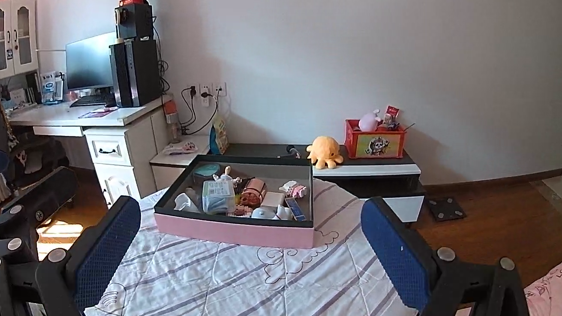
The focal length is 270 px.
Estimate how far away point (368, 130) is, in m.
1.349
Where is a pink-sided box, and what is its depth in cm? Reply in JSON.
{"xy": [286, 234], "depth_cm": 39.8}
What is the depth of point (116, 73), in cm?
131.6
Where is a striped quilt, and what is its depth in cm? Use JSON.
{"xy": [190, 313], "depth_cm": 28.0}
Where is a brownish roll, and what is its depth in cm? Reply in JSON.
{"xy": [254, 191], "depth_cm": 50.5}
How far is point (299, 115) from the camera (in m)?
1.572
